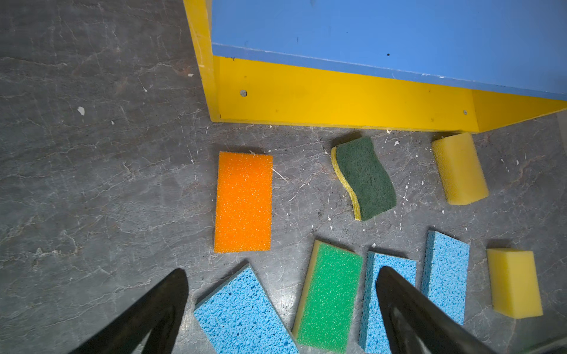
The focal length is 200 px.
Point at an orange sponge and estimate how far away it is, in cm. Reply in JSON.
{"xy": [244, 202], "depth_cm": 24.8}
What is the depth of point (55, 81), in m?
0.232
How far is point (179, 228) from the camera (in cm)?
24.4
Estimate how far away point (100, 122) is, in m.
0.238
